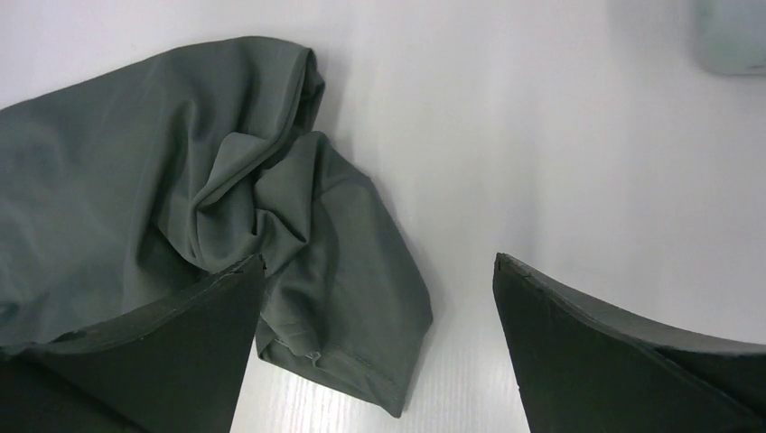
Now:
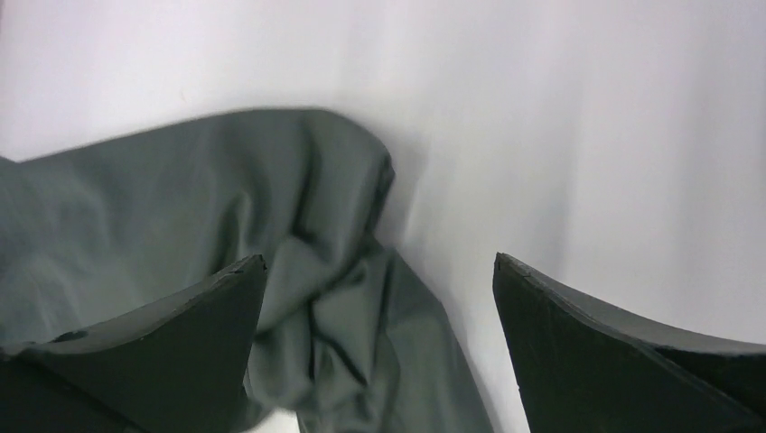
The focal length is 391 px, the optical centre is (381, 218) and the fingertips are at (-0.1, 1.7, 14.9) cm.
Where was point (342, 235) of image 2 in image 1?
[278, 125]
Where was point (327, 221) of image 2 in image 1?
[266, 119]
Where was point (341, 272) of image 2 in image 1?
[278, 154]
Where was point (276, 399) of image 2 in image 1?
[226, 261]
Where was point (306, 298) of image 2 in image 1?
[248, 176]
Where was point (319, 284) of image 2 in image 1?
[259, 163]
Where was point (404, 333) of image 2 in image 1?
[336, 201]
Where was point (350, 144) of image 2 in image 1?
[282, 57]
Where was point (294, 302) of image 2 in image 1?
[237, 178]
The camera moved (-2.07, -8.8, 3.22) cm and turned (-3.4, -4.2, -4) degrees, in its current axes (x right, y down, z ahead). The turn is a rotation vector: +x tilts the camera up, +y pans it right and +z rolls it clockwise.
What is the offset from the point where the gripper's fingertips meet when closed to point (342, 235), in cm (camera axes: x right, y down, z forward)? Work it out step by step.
In image 1: (278, 125)
Lens distortion: small
With the camera's turn undone = (278, 125) rotated by (3.4, 4.2, 4) degrees = (314, 96)
Shift in y = 96 - 235 = -139 px
Pixels from centre = 96 - 218 = -122 px
Depth = (focal length * move down - pixels from centre * move ahead) / shift = (391 * (-8.8) - (-122) * 3.22) / (-139) = (-3440.8 - (-392.84)) / (-139) = -3047.96 / (-139) = 21.9 cm
Right of the camera = (x - centre x) * depth / focal length = (342 - 381) * 21.9 / 391 = -2.2 cm
Down from the camera = (y - centre y) * depth / focal length = (235 - 218) * 21.9 / 391 = 1.0 cm
From the fingertips = (right, down, depth) - fingertips = (-2.2, 1.0, 21.9) - (-0.1, 1.7, 14.9) = (-2.1, -0.7, 7.0) cm
Would closing now pinch that exact spot? no
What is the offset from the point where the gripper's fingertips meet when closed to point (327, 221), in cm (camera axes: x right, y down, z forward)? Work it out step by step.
In image 1: (266, 119)
Lens distortion: small
With the camera's turn undone = (266, 119) rotated by (3.4, 4.2, 4) degrees = (303, 89)
Shift in y = 89 - 221 = -132 px
Pixels from centre = 89 - 218 = -129 px
Depth = (focal length * move down - pixels from centre * move ahead) / shift = (391 * (-8.8) - (-129) * 3.22) / (-132) = (-3440.8 - (-415.38)) / (-132) = -3025.42 / (-132) = 22.9 cm
Right of the camera = (x - centre x) * depth / focal length = (327 - 381) * 22.9 / 391 = -3.2 cm
Down from the camera = (y - centre y) * depth / focal length = (221 - 218) * 22.9 / 391 = 0.2 cm
From the fingertips = (right, down, depth) - fingertips = (-3.2, 0.2, 22.9) - (-0.1, 1.7, 14.9) = (-3.1, -1.5, 8.0) cm
Would closing now pinch that exact spot? no
